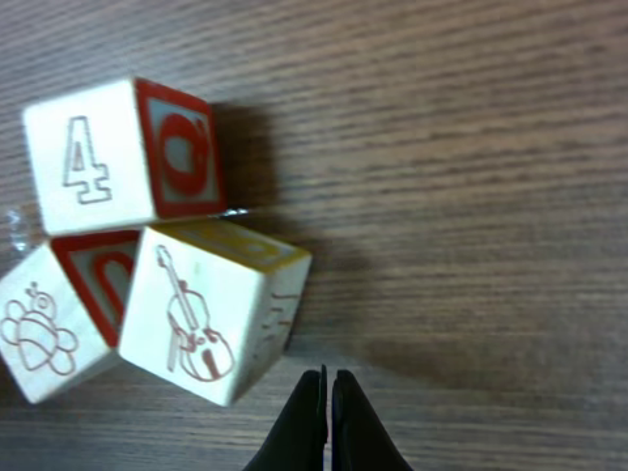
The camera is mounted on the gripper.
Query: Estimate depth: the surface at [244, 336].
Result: 8.4 centimetres.
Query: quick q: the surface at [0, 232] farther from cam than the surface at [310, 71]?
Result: Yes.
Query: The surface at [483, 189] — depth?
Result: 9.5 centimetres.
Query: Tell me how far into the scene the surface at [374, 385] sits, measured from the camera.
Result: 10.8 centimetres.
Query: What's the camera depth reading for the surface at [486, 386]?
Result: 9.9 centimetres.
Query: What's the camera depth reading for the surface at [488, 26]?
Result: 9.1 centimetres.
